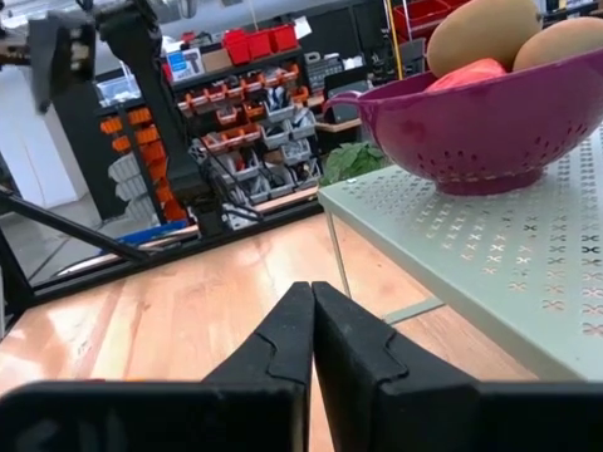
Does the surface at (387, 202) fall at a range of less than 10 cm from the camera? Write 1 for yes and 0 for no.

0

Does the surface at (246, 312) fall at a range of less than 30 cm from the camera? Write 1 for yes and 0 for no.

0

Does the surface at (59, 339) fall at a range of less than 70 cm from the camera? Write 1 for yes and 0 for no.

1

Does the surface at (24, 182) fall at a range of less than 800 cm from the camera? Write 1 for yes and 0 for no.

1

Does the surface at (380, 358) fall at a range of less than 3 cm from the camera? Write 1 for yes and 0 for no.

0

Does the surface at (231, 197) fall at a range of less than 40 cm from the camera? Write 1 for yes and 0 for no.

0

